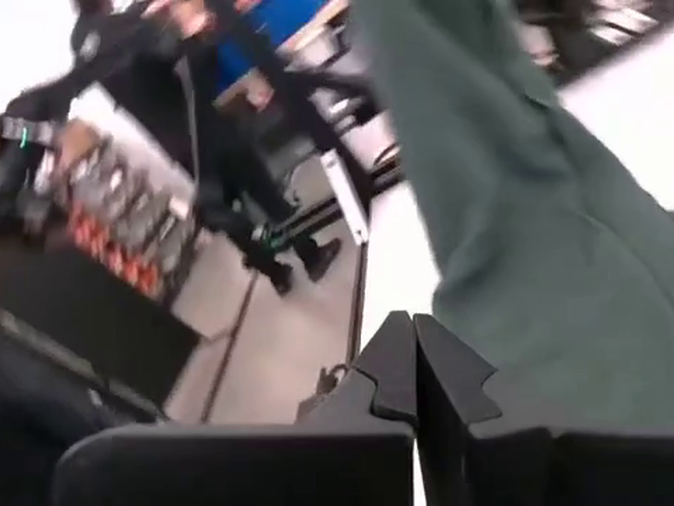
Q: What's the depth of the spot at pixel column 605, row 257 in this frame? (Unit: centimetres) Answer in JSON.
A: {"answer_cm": 34.8}
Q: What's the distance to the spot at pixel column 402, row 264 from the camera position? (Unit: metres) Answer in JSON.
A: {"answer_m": 0.574}
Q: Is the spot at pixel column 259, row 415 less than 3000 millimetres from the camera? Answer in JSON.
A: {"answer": true}
